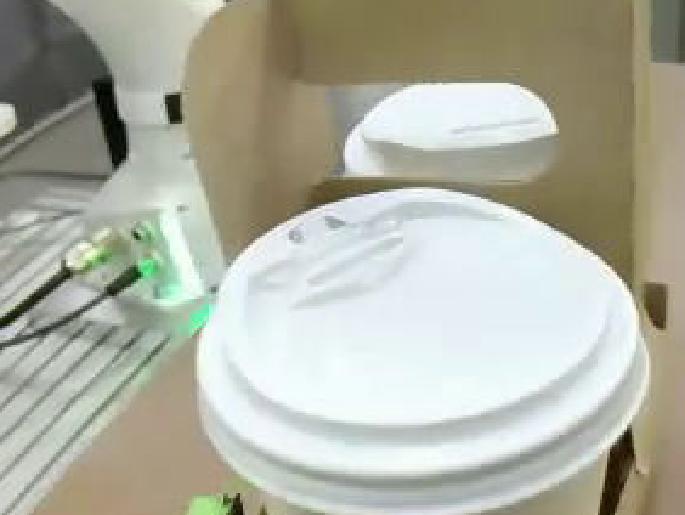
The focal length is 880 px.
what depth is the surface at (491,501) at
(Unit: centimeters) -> Approximately 14.3 centimeters.
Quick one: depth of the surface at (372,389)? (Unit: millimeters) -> 150 millimeters.
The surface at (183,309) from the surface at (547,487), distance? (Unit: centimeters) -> ~62.8 centimeters
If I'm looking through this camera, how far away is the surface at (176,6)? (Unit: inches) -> It's about 25.5 inches away.
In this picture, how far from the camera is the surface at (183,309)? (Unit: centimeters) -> 75.1 centimeters, roughly.
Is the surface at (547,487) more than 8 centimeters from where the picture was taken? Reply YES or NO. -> YES.
